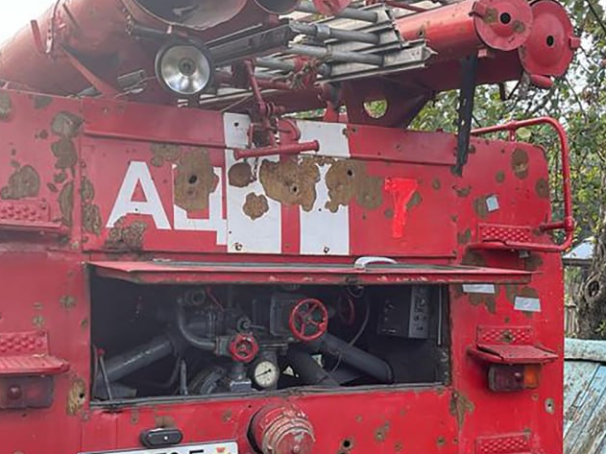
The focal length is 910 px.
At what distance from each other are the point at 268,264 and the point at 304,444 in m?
0.65

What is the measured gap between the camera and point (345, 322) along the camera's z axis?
4.09 meters

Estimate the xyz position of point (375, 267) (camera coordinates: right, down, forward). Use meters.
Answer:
(0.27, 0.15, 3.38)

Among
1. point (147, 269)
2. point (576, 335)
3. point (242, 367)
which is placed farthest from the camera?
point (576, 335)

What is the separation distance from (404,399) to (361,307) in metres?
0.67

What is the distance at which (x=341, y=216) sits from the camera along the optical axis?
3.52 meters

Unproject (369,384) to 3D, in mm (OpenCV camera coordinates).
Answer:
(292, 694, 3968)

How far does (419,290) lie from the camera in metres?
3.82

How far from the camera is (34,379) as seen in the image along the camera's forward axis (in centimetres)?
285

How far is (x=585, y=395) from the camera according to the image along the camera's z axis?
6069 millimetres

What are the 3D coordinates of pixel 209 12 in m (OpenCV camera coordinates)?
(-0.29, -0.66, 2.91)

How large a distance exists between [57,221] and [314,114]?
351cm

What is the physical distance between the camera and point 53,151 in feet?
9.86

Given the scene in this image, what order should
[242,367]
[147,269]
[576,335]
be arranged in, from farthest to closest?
[576,335] > [242,367] > [147,269]

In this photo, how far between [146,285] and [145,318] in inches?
5.3

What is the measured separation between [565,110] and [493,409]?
3.82 metres

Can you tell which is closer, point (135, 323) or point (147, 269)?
point (147, 269)

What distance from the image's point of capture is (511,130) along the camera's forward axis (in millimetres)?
4047

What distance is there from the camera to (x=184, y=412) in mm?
3102

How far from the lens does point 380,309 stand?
13.1ft

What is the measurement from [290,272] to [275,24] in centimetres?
80

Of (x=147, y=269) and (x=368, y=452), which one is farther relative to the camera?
(x=368, y=452)

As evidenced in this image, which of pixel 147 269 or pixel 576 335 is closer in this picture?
pixel 147 269
